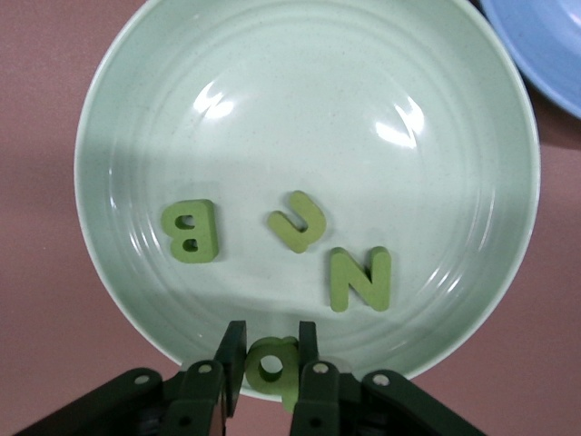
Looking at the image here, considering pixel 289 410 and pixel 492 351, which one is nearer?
pixel 289 410

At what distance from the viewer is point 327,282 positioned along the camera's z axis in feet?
0.593

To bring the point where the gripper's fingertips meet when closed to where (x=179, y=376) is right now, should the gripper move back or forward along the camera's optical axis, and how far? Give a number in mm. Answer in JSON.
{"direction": "back", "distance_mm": 42}

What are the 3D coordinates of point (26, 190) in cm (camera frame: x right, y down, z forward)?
(-14.2, -1.7, 18.6)

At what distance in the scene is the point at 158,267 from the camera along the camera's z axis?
0.179 metres

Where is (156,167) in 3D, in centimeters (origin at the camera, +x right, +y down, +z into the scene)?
(-6.7, -2.7, 17.2)

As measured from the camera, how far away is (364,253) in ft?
0.579

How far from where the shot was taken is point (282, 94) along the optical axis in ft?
0.535

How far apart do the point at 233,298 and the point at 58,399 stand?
133 mm

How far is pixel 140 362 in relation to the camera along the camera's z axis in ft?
0.668

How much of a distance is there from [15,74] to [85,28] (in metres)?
0.043

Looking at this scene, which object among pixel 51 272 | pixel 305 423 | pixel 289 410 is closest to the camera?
pixel 305 423

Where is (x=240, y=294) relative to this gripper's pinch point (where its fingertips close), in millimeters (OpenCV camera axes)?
(-18, -24, 21)

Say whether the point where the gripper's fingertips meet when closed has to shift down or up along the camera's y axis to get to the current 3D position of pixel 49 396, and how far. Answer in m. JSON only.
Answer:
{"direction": "down", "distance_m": 0.044}

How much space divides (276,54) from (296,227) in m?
0.080

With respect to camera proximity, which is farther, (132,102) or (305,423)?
(132,102)

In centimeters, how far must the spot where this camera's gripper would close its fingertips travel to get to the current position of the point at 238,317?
3.2

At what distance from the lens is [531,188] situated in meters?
0.142

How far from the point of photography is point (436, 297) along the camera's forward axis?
0.174 m

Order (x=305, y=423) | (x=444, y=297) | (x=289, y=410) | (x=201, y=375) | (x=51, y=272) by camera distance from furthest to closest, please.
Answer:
1. (x=51, y=272)
2. (x=444, y=297)
3. (x=289, y=410)
4. (x=201, y=375)
5. (x=305, y=423)

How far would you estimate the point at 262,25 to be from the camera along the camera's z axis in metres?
0.155

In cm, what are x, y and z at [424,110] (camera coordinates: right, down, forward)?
(6.0, -5.1, 15.9)

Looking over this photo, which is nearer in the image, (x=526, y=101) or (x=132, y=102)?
(x=526, y=101)

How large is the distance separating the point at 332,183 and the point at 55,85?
0.146 metres

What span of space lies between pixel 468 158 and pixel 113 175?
0.165 metres

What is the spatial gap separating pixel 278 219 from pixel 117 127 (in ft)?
0.276

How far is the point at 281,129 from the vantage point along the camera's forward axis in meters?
0.166
